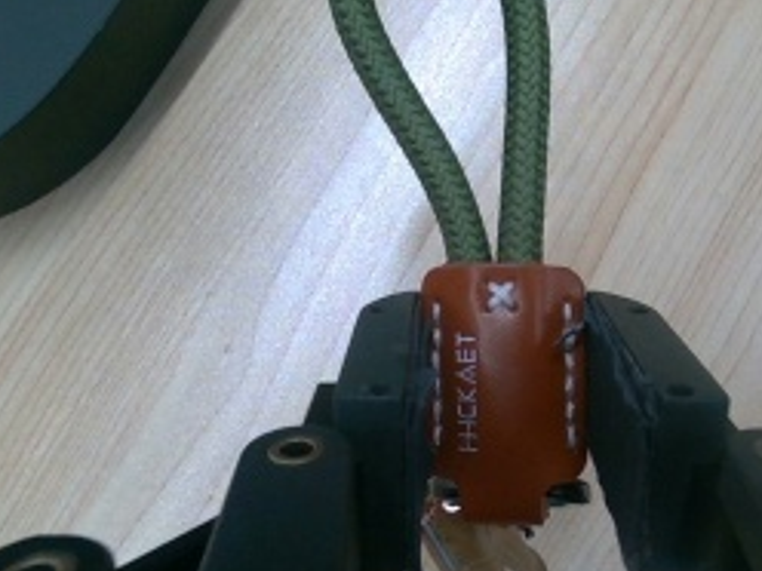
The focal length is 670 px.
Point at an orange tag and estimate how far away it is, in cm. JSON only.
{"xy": [502, 308], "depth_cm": 9.8}
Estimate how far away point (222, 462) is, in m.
0.18
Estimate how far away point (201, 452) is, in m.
0.18
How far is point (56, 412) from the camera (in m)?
0.18
